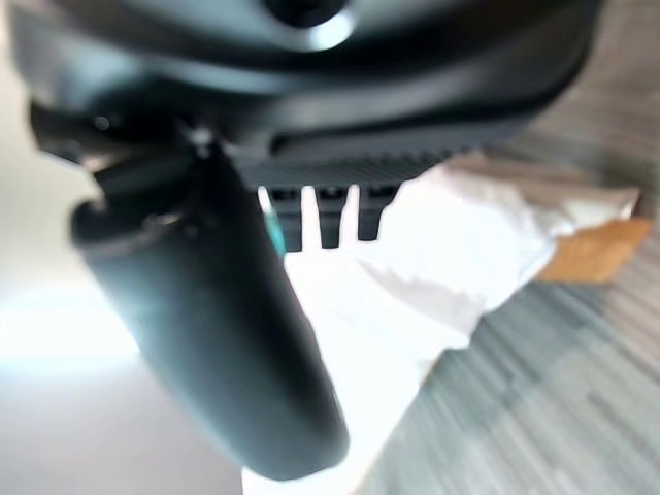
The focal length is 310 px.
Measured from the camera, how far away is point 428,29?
0.147 ft

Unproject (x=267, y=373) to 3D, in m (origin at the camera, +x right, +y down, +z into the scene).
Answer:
(-0.013, 0.024, 0.065)

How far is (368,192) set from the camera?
120 millimetres

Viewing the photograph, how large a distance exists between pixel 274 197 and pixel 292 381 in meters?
0.074

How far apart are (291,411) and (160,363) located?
0.030m

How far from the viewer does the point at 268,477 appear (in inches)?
3.20

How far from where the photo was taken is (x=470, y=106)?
0.178 ft

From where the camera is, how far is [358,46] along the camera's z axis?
4.6 centimetres

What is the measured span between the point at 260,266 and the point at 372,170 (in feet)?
0.116

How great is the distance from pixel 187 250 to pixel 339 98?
0.036 m

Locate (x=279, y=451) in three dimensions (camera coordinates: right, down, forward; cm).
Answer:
(-1.2, 4.7, 7.5)

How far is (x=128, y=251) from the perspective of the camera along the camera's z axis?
50 mm

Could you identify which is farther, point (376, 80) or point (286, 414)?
point (286, 414)

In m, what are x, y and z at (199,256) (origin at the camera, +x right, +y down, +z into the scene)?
(-0.022, 0.000, 0.053)

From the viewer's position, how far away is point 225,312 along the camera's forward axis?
5.7 centimetres

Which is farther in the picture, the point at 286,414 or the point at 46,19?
the point at 286,414

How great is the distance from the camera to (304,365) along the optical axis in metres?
0.071

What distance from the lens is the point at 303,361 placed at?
0.231ft

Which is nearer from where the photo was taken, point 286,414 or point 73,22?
point 73,22

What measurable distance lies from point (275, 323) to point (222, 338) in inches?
0.42
